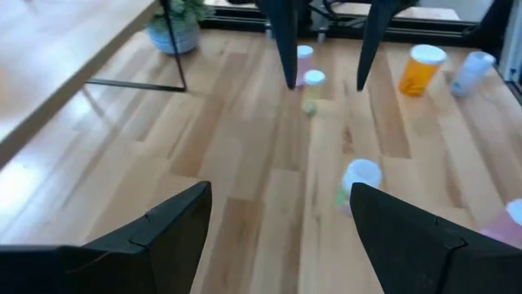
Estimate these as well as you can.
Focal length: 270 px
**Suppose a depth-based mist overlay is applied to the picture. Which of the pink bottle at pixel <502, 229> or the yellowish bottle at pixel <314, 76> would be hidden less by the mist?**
The pink bottle

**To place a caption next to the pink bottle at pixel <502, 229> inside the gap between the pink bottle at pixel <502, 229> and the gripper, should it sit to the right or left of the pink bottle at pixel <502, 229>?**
Left

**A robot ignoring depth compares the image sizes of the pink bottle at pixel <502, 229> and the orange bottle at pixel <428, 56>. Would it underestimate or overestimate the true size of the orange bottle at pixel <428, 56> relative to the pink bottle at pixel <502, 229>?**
Underestimate

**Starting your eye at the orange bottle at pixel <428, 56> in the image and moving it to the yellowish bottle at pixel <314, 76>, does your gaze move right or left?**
Left

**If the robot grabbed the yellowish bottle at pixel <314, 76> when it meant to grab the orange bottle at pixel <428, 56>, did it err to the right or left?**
Left

